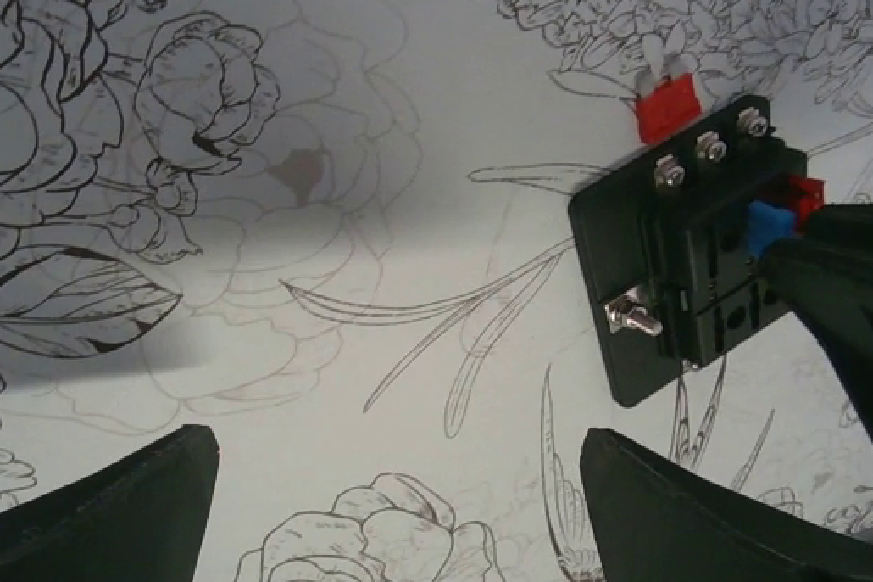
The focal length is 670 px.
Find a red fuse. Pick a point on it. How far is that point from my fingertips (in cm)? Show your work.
Where the fingertips would meet: at (376, 440), depth: about 15.0 cm
Red fuse: at (665, 111), depth: about 18.5 cm
Ahead = object depth - fingertip depth = 18.5 - 15.0 = 3.5 cm
Right of the fingertips: about 8.0 cm
Down from the fingertips: about -8.8 cm
Distance = sqrt(ahead^2 + right^2 + down^2) = sqrt(3.5^2 + 8.0^2 + (-8.8)^2) = 12.4 cm
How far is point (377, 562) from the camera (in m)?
0.228
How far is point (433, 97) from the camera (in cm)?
16.0
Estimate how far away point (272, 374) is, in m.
0.178
